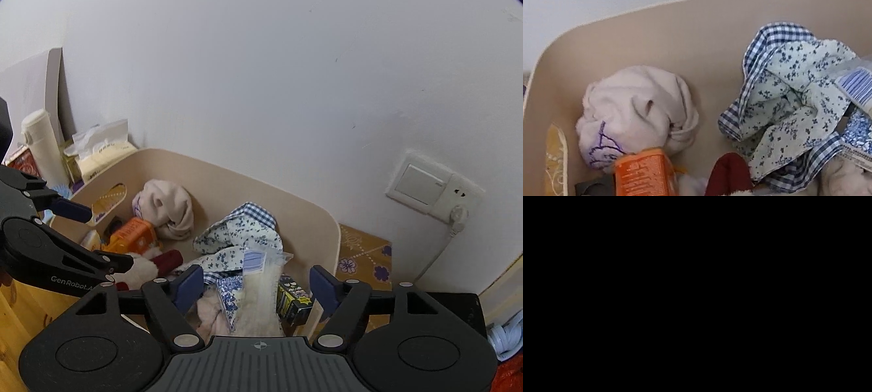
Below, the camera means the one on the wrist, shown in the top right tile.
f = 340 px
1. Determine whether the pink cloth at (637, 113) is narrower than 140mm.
Yes
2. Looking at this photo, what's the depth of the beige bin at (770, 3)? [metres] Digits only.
0.251
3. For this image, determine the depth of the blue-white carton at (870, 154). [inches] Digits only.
7.9
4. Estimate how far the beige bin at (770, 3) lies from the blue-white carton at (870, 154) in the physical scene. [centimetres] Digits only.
13.7
